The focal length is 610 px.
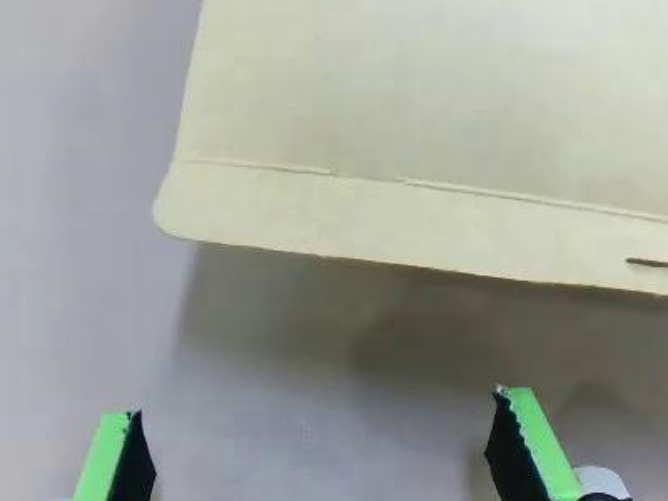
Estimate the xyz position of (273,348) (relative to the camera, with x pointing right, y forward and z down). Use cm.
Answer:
(-1.7, 17.3, 2.8)

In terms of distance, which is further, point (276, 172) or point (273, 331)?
point (273, 331)

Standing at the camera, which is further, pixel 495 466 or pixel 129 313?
pixel 129 313

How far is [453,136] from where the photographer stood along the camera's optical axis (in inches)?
5.35

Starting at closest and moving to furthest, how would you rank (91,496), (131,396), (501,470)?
(91,496) → (501,470) → (131,396)

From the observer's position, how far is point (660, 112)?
13.6 cm

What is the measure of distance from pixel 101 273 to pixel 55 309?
0.018 m

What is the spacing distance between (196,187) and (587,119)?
9.4cm

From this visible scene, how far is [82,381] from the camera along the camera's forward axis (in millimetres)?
162

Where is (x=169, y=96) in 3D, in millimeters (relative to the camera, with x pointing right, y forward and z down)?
(-61, 216, -58)

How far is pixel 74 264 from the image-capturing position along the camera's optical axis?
0.592 ft

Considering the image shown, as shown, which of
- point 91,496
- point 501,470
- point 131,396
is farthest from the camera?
point 131,396

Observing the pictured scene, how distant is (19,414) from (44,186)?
8.1 centimetres

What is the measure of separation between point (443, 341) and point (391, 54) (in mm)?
84

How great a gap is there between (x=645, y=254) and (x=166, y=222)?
106 mm

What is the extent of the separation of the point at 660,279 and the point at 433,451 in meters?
0.078

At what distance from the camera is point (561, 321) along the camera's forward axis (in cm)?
18.4

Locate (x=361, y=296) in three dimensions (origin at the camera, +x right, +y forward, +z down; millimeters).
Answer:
(8, 183, 14)

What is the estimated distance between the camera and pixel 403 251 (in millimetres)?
123

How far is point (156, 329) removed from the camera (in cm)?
17.2

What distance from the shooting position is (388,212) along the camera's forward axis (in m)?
0.129

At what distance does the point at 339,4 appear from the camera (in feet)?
0.478

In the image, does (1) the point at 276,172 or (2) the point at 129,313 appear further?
(2) the point at 129,313
